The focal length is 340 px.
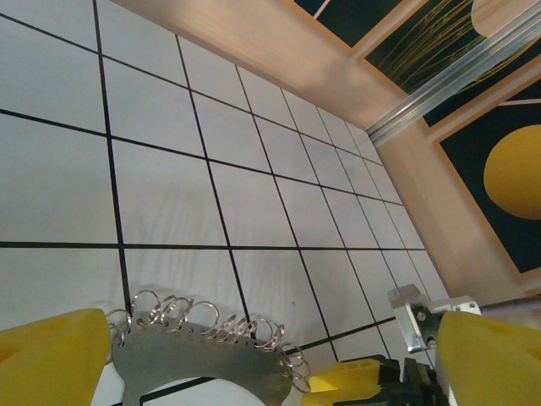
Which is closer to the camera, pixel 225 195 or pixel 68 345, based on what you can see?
pixel 68 345

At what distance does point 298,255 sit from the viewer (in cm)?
37.5

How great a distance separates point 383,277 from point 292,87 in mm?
367

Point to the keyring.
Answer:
(165, 312)

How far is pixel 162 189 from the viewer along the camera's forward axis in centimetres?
29.1

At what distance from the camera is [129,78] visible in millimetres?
331

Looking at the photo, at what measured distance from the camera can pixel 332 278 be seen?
0.395 m

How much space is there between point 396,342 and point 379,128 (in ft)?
1.802

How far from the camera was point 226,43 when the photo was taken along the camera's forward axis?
49.3 cm

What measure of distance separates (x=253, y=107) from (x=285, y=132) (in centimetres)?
6.2

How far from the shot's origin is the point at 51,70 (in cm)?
27.3

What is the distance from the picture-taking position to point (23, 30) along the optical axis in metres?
0.273

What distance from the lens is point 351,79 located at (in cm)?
65.3

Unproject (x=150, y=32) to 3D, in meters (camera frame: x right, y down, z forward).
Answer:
(-0.140, -0.204, 0.394)

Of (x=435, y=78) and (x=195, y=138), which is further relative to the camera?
(x=435, y=78)

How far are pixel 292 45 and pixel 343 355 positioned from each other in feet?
1.493

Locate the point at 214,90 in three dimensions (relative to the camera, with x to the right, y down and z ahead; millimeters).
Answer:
(-70, -145, 425)

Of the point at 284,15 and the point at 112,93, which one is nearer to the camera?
the point at 112,93
